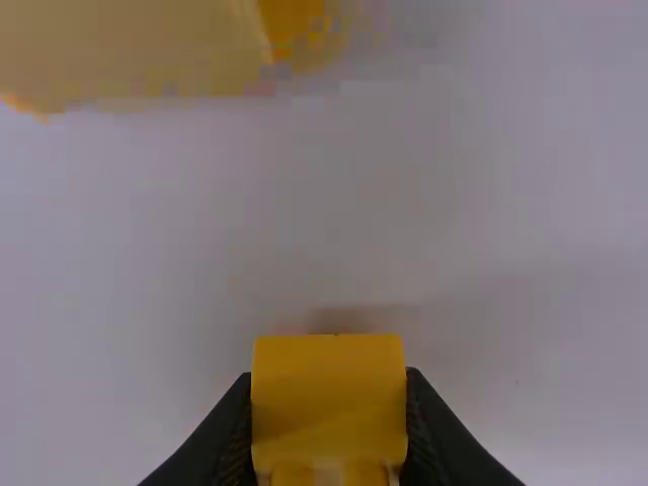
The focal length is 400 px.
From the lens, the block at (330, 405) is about 79 mm away.
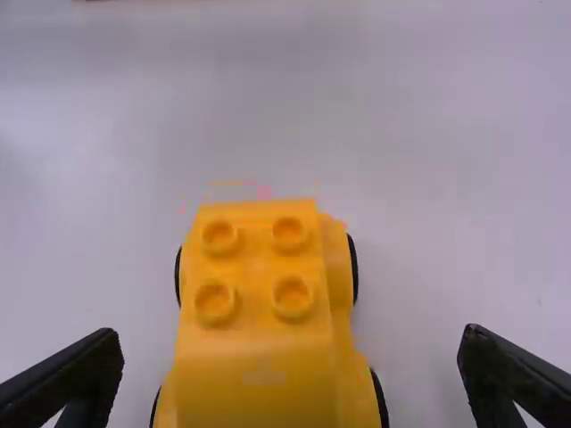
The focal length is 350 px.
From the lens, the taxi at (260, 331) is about 77 mm away.
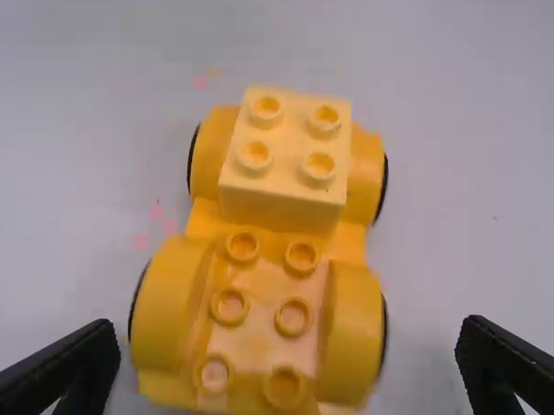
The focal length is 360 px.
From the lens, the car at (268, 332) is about 85 mm away.
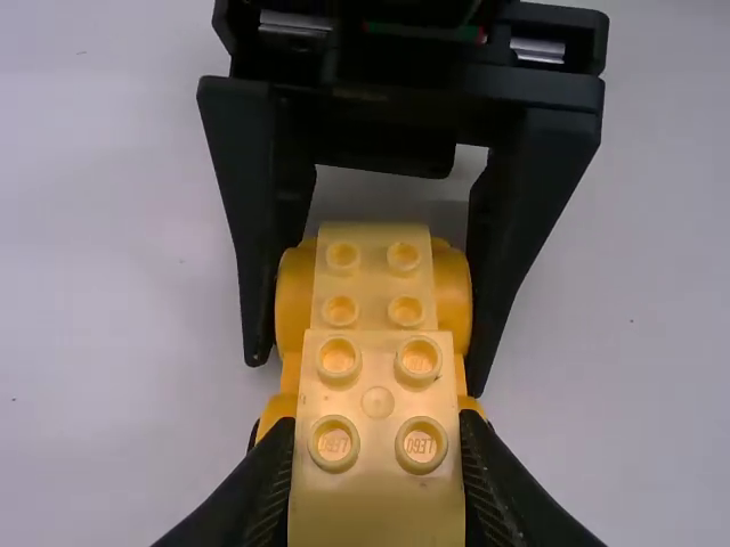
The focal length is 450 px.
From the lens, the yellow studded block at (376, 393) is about 89 mm away.
